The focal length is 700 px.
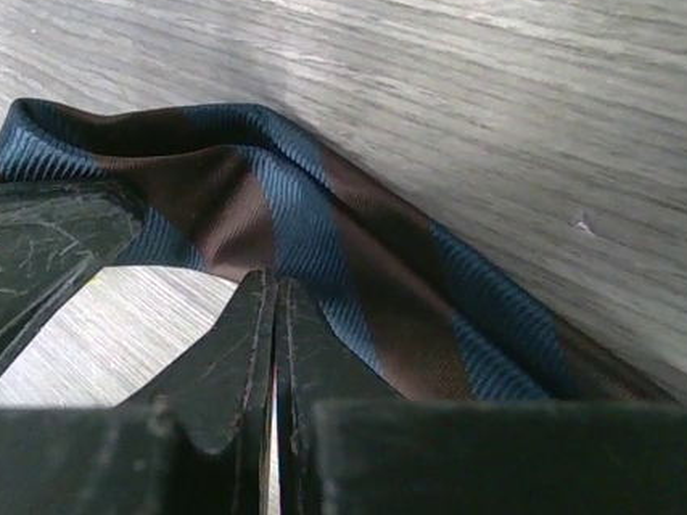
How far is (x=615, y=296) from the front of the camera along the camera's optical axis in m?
0.121

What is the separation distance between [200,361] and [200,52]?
0.100 metres

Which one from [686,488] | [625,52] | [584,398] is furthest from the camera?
[584,398]

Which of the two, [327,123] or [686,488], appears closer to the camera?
[686,488]

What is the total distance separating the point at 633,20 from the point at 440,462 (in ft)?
0.296

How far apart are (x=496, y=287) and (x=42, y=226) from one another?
86 millimetres

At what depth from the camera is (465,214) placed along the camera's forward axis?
13.5cm

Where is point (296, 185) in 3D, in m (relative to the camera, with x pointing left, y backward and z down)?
(0.010, -0.149, -0.016)

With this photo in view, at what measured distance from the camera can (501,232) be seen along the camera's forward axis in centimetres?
13.1

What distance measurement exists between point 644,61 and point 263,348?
0.070m

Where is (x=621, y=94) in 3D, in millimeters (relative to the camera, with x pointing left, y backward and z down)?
(-42, -108, -25)

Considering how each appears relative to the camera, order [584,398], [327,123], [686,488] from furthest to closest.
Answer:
1. [327,123]
2. [584,398]
3. [686,488]

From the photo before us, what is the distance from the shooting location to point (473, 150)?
5.05 inches

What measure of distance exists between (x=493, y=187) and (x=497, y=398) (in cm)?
3.8

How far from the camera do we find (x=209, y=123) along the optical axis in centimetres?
15.3

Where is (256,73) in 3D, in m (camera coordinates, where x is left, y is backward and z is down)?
(0.020, -0.158, -0.043)

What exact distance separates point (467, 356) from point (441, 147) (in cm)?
3.9

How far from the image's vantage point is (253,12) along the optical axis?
0.496 ft

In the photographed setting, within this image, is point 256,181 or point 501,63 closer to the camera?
point 501,63

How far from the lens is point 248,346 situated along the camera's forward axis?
100 mm

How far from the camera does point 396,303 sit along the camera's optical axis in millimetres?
140

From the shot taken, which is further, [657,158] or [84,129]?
[84,129]

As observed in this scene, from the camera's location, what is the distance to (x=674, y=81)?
102 millimetres
